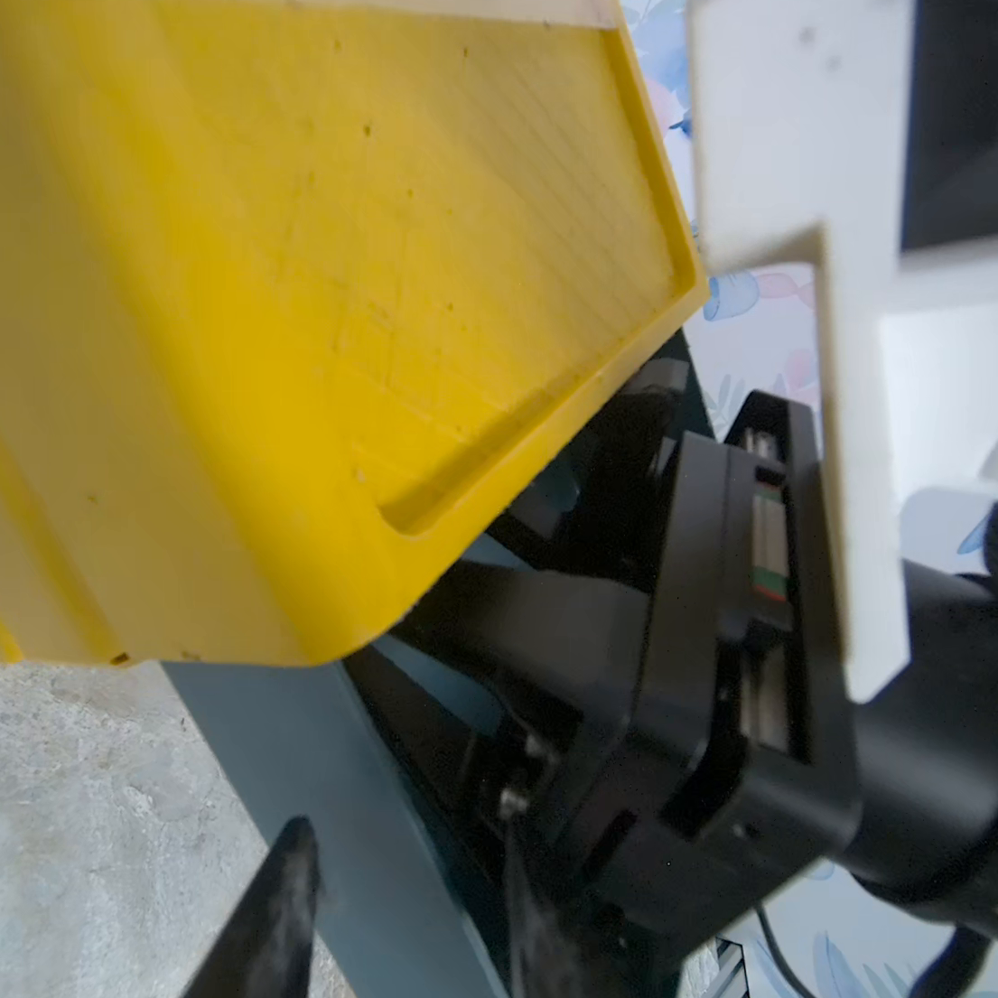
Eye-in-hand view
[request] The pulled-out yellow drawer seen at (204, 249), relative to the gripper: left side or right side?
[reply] left
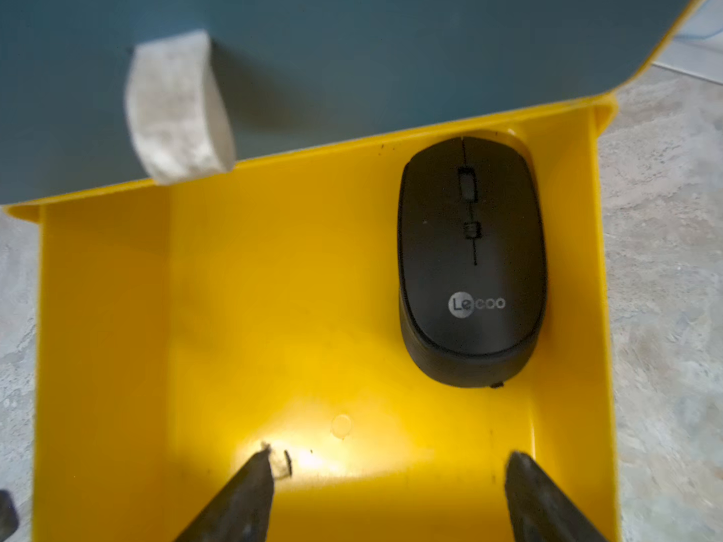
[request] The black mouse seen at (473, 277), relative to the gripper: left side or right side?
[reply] right
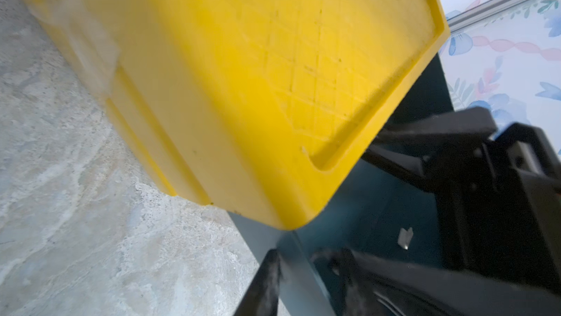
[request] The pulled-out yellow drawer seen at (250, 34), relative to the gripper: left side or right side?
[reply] left
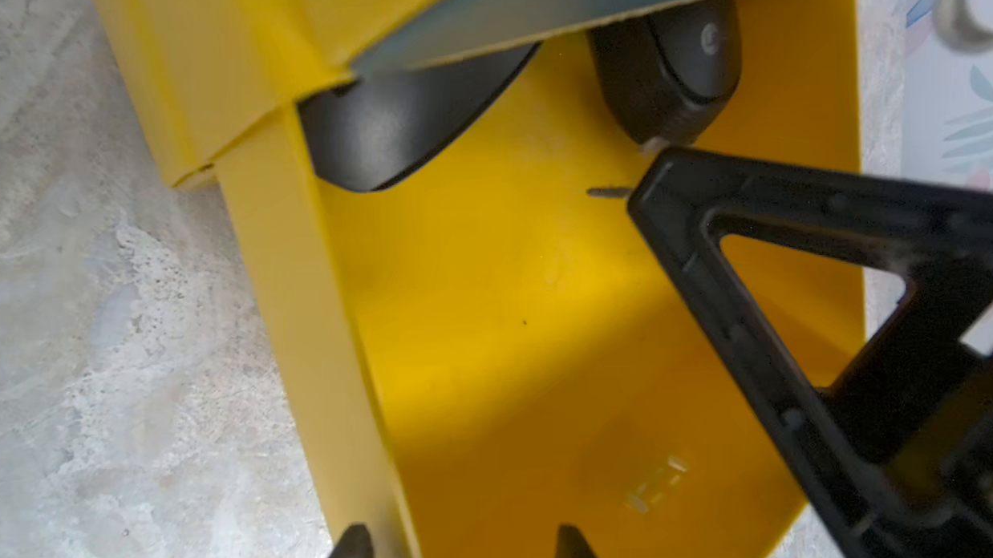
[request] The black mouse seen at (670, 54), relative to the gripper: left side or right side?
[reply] right
